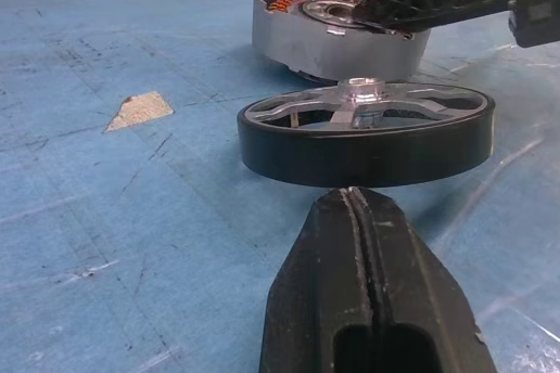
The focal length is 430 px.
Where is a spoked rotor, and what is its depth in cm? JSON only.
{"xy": [367, 132], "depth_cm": 10.9}
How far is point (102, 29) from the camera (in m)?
0.262
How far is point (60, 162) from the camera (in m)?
0.149
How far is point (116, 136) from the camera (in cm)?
16.6
